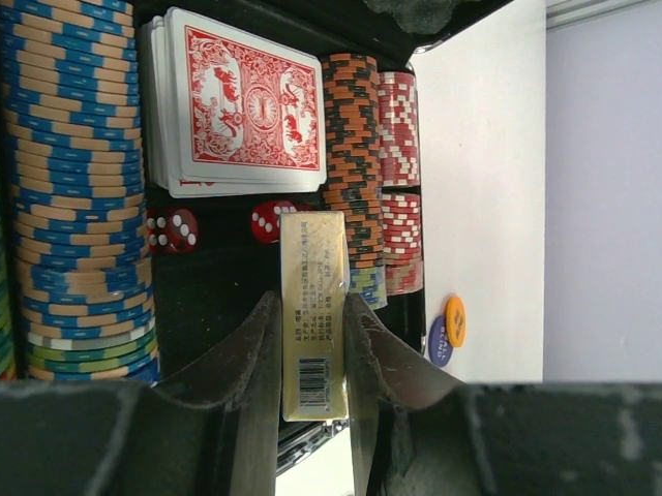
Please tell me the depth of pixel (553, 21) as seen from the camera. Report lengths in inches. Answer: about 29 inches
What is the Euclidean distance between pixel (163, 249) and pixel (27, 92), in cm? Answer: about 7 centimetres
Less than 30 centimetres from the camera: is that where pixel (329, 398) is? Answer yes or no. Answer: yes
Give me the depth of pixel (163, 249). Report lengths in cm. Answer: about 17 centimetres
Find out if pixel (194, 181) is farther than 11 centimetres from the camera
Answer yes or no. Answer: yes
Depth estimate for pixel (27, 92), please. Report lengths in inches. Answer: about 5 inches
